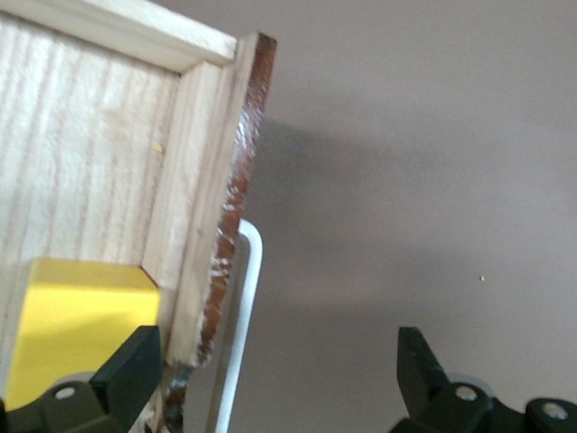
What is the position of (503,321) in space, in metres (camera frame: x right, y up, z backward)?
(0.228, -0.111, -0.421)

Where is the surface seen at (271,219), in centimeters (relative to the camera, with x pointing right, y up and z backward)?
(-1.3, -0.2, -32.9)

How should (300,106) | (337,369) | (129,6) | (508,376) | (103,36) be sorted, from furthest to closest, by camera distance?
(508,376) → (337,369) → (300,106) → (103,36) → (129,6)

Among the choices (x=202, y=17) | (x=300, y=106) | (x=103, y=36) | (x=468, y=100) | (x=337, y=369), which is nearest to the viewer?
(x=103, y=36)

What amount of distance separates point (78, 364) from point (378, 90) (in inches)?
11.79

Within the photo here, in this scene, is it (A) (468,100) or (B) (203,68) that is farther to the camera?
(A) (468,100)

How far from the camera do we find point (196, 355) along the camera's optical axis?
155 mm

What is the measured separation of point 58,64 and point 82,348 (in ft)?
0.422

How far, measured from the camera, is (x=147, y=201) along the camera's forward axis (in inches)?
8.32

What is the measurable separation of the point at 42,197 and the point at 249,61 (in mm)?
119

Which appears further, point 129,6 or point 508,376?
point 508,376

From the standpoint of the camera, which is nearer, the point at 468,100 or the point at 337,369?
the point at 337,369

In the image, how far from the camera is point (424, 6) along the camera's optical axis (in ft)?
1.185

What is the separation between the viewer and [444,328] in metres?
0.396

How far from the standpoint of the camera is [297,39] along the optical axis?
0.325 m

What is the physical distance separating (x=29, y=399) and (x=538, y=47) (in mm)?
507

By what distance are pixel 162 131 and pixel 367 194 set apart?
7.84 inches

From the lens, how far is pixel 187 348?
157mm

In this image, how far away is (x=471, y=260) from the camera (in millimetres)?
401

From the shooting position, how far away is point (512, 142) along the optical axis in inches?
16.03

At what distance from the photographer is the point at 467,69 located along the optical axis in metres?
0.382

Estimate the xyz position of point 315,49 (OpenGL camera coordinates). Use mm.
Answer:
(22, 137, -330)

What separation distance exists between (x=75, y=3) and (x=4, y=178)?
8.7 cm
